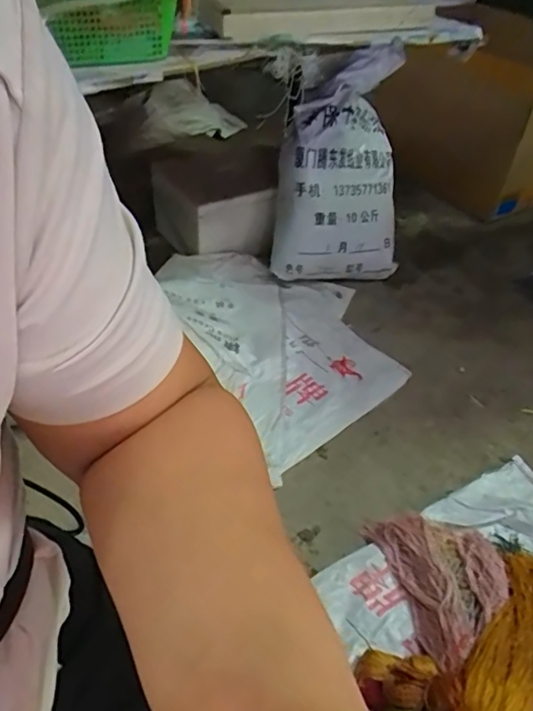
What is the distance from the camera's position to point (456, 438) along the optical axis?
121.2 cm

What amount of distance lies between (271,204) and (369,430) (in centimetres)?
73.1

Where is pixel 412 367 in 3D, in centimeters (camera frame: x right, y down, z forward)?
(37.7, 3.1, 141.6)

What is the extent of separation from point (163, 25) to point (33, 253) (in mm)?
913

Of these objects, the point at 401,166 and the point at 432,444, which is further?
the point at 401,166

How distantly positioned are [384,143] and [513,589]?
1.17 m

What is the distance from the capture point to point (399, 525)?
3.393 feet

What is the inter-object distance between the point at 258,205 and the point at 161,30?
2.416 feet

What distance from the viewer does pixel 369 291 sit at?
160.5 centimetres

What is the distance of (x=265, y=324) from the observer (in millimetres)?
1455

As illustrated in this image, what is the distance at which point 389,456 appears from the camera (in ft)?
3.88

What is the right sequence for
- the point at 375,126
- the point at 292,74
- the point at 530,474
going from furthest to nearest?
the point at 375,126 > the point at 530,474 > the point at 292,74

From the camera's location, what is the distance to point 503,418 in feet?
4.30

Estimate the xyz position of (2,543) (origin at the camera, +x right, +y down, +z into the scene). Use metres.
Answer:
(-0.143, 0.101, 0.296)

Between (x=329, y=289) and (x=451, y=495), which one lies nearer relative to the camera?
(x=451, y=495)

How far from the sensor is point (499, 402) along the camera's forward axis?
133.0 cm

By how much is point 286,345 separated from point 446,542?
1.956ft

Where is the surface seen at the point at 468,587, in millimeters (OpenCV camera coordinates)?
(340, 390, 926)

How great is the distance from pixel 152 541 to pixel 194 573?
30 millimetres

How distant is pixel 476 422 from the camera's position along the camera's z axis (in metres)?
1.30

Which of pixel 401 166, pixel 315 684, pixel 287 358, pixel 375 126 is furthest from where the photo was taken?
pixel 401 166

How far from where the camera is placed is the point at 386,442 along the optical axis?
49.70 inches

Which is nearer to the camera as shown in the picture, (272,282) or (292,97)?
(292,97)
